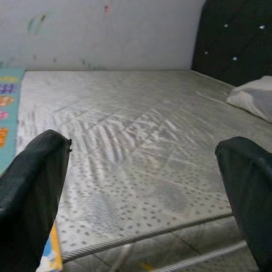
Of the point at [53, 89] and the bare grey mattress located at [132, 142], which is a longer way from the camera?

the point at [53, 89]

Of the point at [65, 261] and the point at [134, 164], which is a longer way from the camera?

the point at [134, 164]

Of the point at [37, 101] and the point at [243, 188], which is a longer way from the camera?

the point at [37, 101]

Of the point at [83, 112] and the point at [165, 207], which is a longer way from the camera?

the point at [83, 112]

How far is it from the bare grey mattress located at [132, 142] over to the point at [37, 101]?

49 cm

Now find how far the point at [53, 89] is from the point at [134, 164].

70 cm

